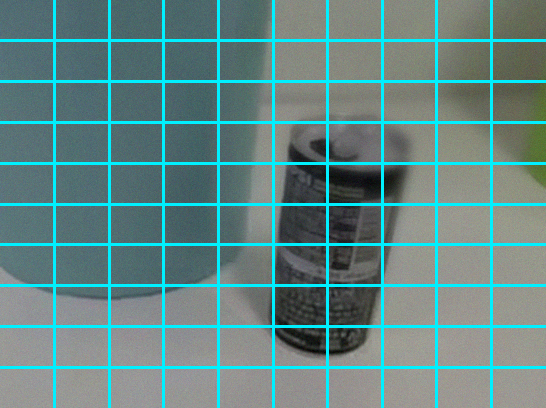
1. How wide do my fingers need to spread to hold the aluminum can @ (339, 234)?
approximately 5.0 cm
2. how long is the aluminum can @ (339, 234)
approximately 11.0 cm
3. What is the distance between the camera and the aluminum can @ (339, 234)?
approximately 31.9 cm
